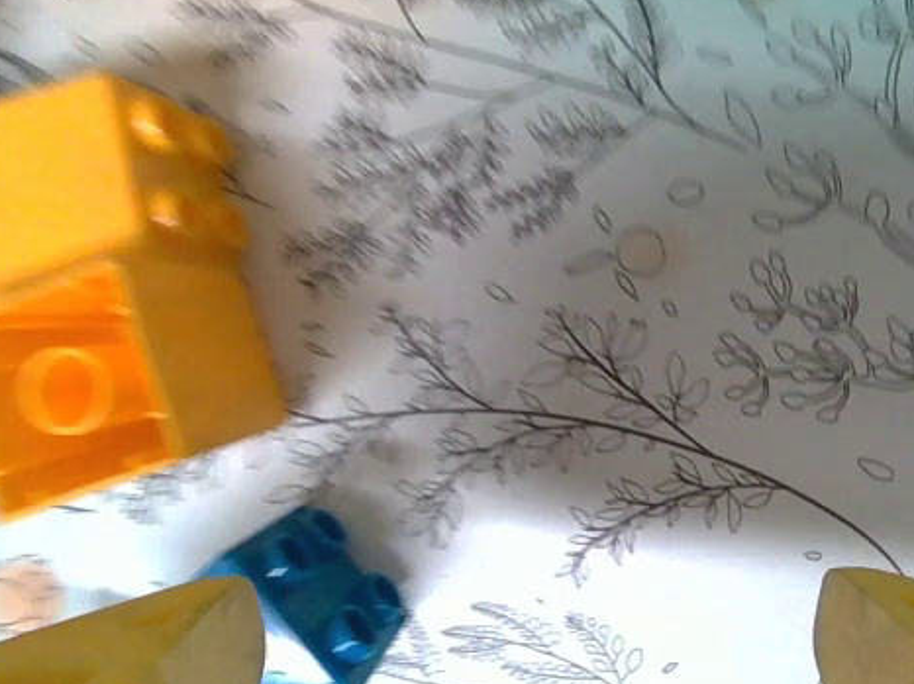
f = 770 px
(1) Looking down the gripper's axis, how far ahead of the tips is the blue brick seen at (320, 585) (mm)? Return JSON.
Solution: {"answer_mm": 30}
(2) If you want to line up with the blue brick seen at (320, 585), is it a left or a right move? Return JSON.
Solution: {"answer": "left"}
